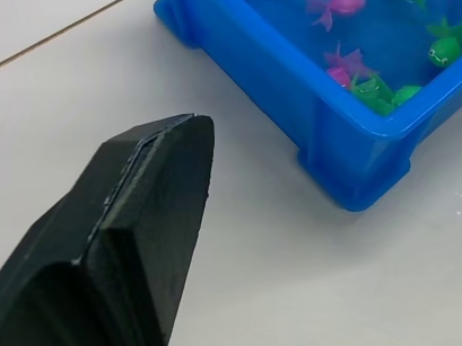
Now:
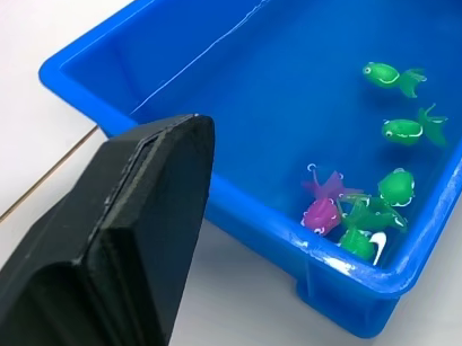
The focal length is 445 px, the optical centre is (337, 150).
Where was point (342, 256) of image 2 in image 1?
[347, 98]
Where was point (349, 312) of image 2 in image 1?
[342, 181]
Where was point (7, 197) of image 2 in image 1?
[64, 20]
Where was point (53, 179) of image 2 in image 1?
[107, 14]
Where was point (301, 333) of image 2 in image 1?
[293, 193]
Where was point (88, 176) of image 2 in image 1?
on the gripper
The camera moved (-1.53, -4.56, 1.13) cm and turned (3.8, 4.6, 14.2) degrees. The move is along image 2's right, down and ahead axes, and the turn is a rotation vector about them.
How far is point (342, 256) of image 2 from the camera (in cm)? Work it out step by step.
Match in image 1: (347, 98)
Lens distortion: small
Without the rotation = (347, 98) rotated by (-3.8, -4.6, -14.2) degrees = (302, 131)
Disparity in y = 131 - 256 = -125 px
Pixels from centre = 131 - 150 = -19 px
Depth = (focal length × move down - pixels from centre × move ahead) / disparity = (445 × (-4.56) - (-19) × 1.13) / (-125) = (-2029.2 - (-21.47)) / (-125) = -2007.73 / (-125) = 16.1 cm
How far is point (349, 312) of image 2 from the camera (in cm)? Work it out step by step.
Match in image 1: (342, 181)
Lens distortion: small
Without the rotation = (342, 181) rotated by (-3.8, -4.6, -14.2) degrees = (318, 213)
Disparity in y = 213 - 312 = -99 px
Pixels from centre = 213 - 150 = 63 px
Depth = (focal length × move down - pixels from centre × move ahead) / disparity = (445 × (-4.56) - 63 × 1.13) / (-99) = (-2029.2 - 71.19) / (-99) = -2100.39 / (-99) = 21.2 cm
